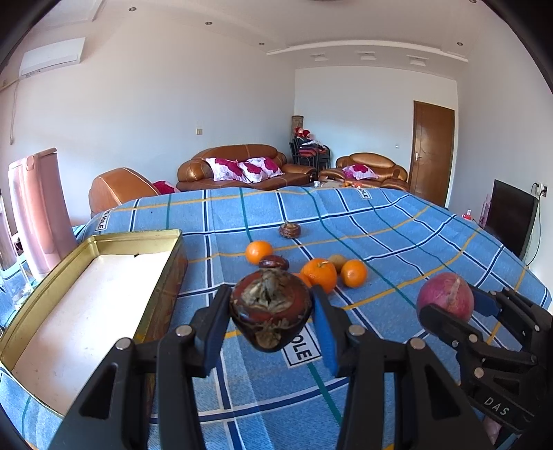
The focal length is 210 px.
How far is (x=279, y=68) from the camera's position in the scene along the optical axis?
10.869ft

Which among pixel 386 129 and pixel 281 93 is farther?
pixel 281 93

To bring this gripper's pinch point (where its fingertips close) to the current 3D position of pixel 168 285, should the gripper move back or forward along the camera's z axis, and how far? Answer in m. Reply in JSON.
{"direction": "forward", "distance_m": 0.079}

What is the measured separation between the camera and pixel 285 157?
3.874 meters

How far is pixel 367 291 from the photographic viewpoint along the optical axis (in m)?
0.248

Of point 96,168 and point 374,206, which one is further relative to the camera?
point 96,168

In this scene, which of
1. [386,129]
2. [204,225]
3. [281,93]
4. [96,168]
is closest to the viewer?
[204,225]

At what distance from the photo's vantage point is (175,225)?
38.0cm

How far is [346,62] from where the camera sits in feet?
9.789

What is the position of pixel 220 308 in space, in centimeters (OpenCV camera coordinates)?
(-2.4, 3.4, 9.5)

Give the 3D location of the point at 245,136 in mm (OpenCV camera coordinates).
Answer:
(-421, -1689, 3269)

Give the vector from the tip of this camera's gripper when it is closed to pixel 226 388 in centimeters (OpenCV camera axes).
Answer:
(-3.5, 8.7, 0.6)

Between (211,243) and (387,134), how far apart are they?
13.923 ft

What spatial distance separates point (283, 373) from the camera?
0.153 meters

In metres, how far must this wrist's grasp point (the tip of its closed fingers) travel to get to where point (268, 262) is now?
0.136

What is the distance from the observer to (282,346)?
0.318 feet

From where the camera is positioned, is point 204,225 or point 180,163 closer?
point 204,225

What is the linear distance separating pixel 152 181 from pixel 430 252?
271.0 centimetres

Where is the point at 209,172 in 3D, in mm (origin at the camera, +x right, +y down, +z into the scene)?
(-737, -777, 2405)

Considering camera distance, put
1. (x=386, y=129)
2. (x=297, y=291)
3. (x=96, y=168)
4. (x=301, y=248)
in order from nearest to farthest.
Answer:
(x=297, y=291) < (x=301, y=248) < (x=96, y=168) < (x=386, y=129)

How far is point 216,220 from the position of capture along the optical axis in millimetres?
402

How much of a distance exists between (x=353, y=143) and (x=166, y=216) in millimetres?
4221

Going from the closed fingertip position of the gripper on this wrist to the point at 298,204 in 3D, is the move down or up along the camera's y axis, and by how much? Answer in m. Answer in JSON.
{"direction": "up", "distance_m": 0.103}

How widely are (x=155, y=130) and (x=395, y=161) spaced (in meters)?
4.032

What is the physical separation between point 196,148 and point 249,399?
9.893 ft

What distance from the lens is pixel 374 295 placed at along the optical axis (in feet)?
0.783

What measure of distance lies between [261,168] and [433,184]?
11.034 feet
